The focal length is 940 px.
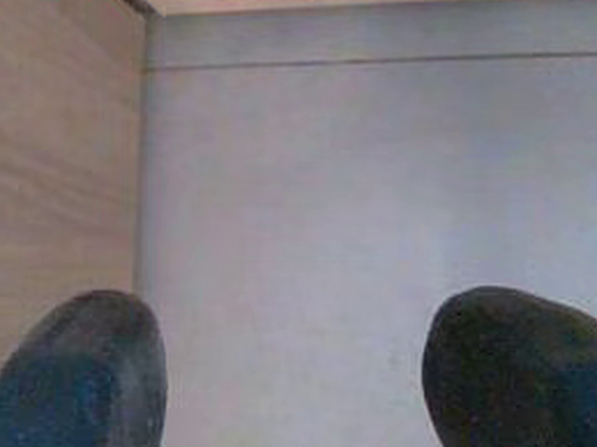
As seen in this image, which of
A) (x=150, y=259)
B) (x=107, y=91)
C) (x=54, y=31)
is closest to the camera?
(x=54, y=31)

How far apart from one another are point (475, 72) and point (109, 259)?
0.294 m

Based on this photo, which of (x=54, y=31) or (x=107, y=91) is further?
(x=107, y=91)

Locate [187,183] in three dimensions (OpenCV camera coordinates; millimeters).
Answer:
(-85, -30, 712)

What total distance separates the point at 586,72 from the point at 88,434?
26.14 inches

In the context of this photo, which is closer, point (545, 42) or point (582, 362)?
point (582, 362)

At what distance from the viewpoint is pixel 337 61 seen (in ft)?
2.308

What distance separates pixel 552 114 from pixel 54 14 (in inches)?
13.82

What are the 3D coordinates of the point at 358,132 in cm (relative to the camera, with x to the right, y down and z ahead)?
(4.3, -6.6, 69.7)

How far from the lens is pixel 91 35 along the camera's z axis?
1.988 ft

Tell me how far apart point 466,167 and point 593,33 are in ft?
0.420

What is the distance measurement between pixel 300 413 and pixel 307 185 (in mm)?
167

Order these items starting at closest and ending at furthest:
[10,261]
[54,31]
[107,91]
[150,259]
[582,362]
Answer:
[582,362] < [10,261] < [54,31] < [107,91] < [150,259]

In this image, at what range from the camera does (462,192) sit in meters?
0.684

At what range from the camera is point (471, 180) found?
683 mm

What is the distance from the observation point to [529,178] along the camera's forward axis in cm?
67.9

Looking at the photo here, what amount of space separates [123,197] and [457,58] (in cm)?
26.1

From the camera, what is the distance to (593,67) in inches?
26.76

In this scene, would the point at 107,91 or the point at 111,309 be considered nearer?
the point at 111,309

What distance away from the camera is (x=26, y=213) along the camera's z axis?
52.0 centimetres

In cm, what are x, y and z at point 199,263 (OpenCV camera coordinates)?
(-7.5, 3.1, 70.5)

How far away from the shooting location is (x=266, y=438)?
684 millimetres

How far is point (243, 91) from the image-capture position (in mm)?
712
